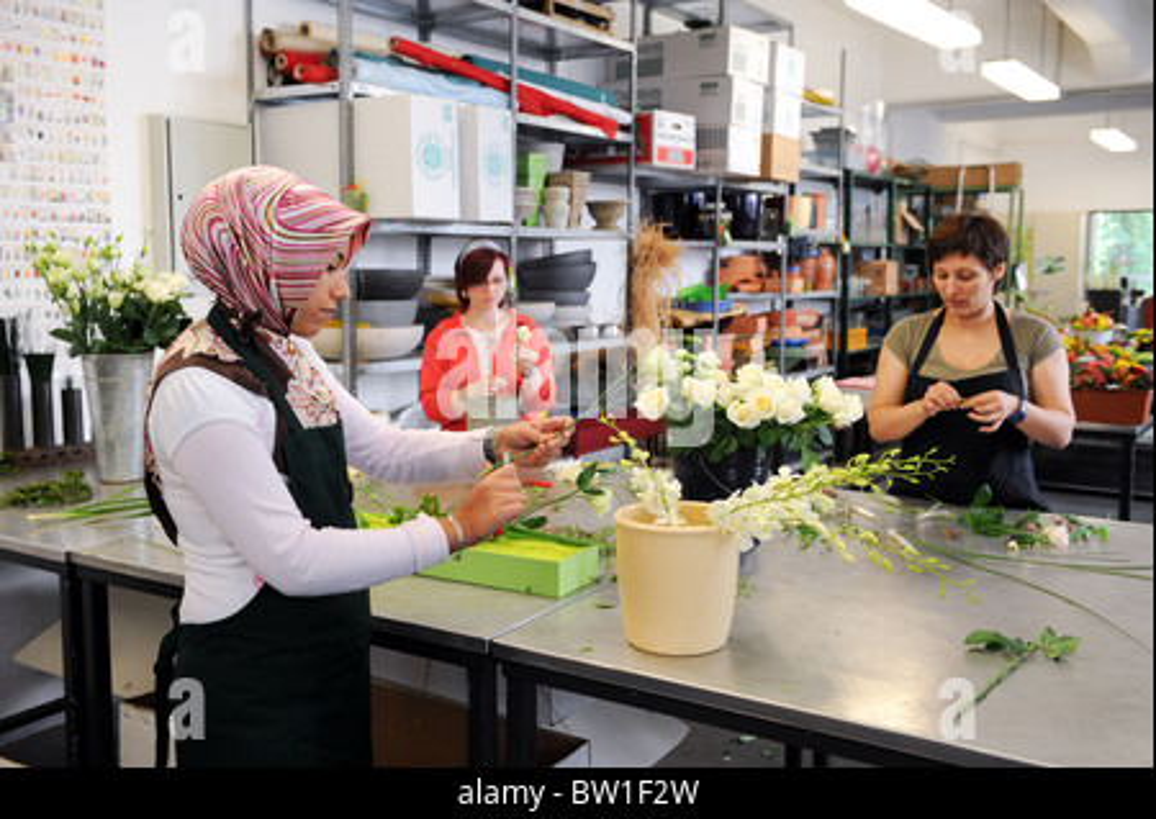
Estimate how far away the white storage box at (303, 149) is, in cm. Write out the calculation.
Edge pixels: (336, 100), (336, 198)
Actual size ≈ 33.4 cm
Size in pixels = 198 - 100 = 98 px
Focal length ≈ 1060 px
Depth = focal length · actual size / size in pixels = 1060 · 33.4 / 98 = 361.3 cm
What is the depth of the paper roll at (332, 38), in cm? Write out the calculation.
Edge pixels: (299, 30), (391, 48)
Actual size ≈ 32.6 cm
Size in pixels = √((391 - 299)² + (48 - 30)²) = 94 px
Depth = focal length · actual size / size in pixels = 1060 · 32.6 / 94 = 367.6 cm
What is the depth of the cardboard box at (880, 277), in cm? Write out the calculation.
Edge pixels: (856, 273), (899, 273)
Actual size ≈ 32.2 cm
Size in pixels = 899 - 856 = 43 px
Depth = focal length · actual size / size in pixels = 1060 · 32.2 / 43 = 793.8 cm
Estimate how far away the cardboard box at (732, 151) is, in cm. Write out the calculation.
Edge pixels: (696, 151), (761, 151)
Actual size ≈ 32.7 cm
Size in pixels = 761 - 696 = 65 px
Depth = focal length · actual size / size in pixels = 1060 · 32.7 / 65 = 533.3 cm
